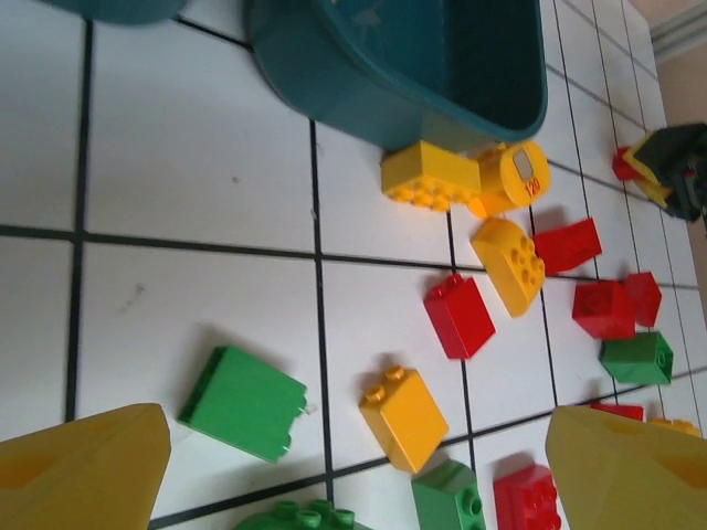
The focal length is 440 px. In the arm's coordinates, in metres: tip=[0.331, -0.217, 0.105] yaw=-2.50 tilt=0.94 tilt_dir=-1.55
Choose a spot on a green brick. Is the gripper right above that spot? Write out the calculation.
Green brick: pixel (243, 401)
Going straight down, the gripper lands at: (214, 408)
Offset right in the picture ≈ 0.011 m
Offset up in the picture ≈ 0.002 m
Picture right, in the arm's axes = (cos(yaw), sin(yaw)) = (cos(-2.50), sin(-2.50)) = (-0.801, -0.598)
Picture up, in the arm's axes = (-sin(yaw), cos(yaw)) = (0.598, -0.801)
Move = offset right × picture right + offset up × picture up = 0.011 × (-0.801, -0.598) + 0.002 × (0.598, -0.801) = (-0.008, -0.008) m
Goal = tip + move = (0.331, -0.217) + (-0.008, -0.008) = (0.323, -0.225) m
Distance to move = √((-0.008)² + (-0.008)²) = 0.011 m
Lined up (within 0.02 m)? 0.011 < 0.02, so yes
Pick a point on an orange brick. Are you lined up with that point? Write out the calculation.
Orange brick: pixel (403, 417)
Going straight down, the gripper lands at: (214, 408)
Offset right in the picture ≈ 0.092 m
Offset up in the picture ≈ -0.007 m
Picture right, in the arm's axes = (cos(yaw), sin(yaw)) = (cos(-2.50), sin(-2.50)) = (-0.801, -0.598)
Picture up, in the arm's axes = (-sin(yaw), cos(yaw)) = (0.598, -0.801)
Move = offset right × picture right + offset up × picture up = 0.092 × (-0.801, -0.598) + (-0.007) × (0.598, -0.801) = (-0.078, -0.049) m
Goal = tip + move = (0.331, -0.217) + (-0.078, -0.049) = (0.253, -0.266) m
Distance to move = √((-0.078)² + (-0.049)²) = 0.092 m
Lined up (within 0.02 m)? 0.092 ≥ 0.02, so no
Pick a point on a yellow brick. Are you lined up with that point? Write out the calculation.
Yellow brick: pixel (431, 175)
Going straight down, the gripper lands at: (214, 408)
Offset right in the picture ≈ 0.097 m
Offset up in the picture ≈ 0.112 m
Picture right, in the arm's axes = (cos(yaw), sin(yaw)) = (cos(-2.50), sin(-2.50)) = (-0.801, -0.598)
Picture up, in the arm's axes = (-sin(yaw), cos(yaw)) = (0.598, -0.801)
Move = offset right × picture right + offset up × picture up = 0.097 × (-0.801, -0.598) + 0.112 × (0.598, -0.801) = (-0.011, -0.148) m
Goal = tip + move = (0.331, -0.217) + (-0.011, -0.148) = (0.320, -0.365) m
Distance to move = √((-0.011)² + (-0.148)²) = 0.148 m
Lined up (within 0.02 m)? 0.148 ≥ 0.02, so no
